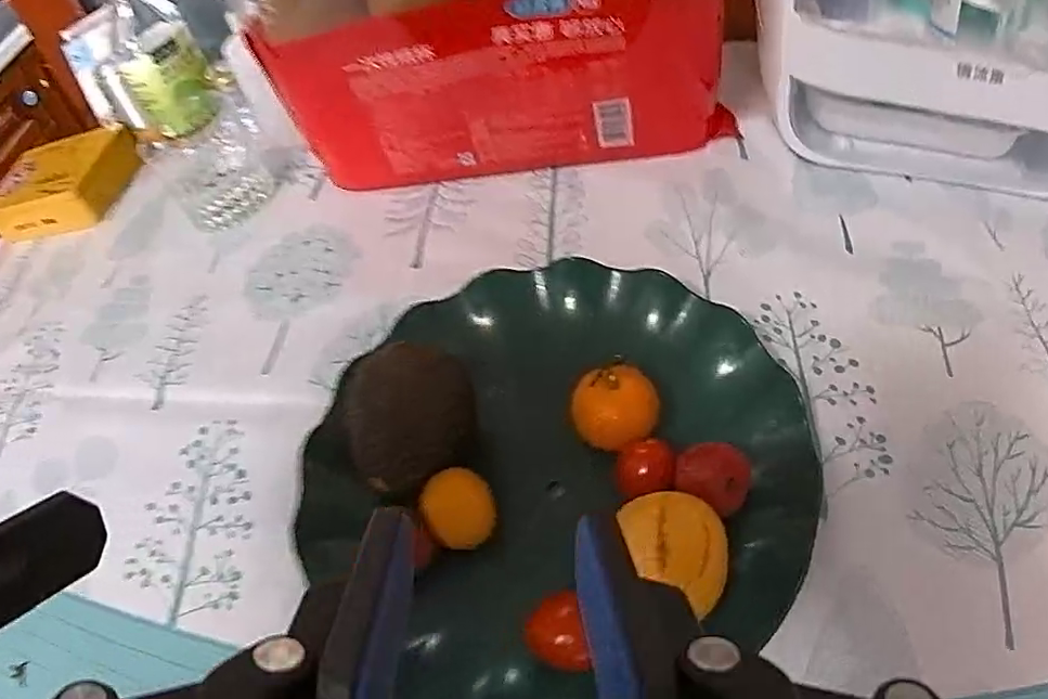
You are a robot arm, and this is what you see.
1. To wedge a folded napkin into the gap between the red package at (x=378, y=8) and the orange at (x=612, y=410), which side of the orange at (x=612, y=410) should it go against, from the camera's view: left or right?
left
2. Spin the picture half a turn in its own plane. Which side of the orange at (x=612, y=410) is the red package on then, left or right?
right
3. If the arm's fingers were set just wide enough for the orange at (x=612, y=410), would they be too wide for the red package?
no
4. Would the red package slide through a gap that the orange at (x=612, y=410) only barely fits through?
no
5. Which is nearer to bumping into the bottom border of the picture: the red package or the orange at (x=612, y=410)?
the orange
